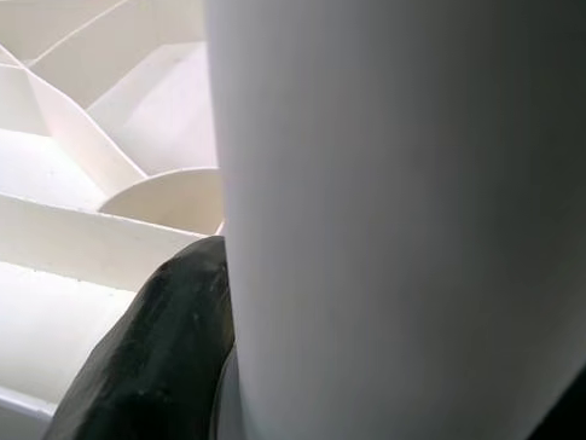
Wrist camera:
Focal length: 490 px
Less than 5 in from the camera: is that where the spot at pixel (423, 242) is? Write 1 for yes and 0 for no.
1
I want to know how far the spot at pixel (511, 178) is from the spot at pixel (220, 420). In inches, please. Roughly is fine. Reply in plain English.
~2 in
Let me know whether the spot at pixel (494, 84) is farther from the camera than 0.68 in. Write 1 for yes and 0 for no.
1
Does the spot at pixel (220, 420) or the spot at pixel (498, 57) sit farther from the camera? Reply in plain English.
The spot at pixel (220, 420), it's more distant.
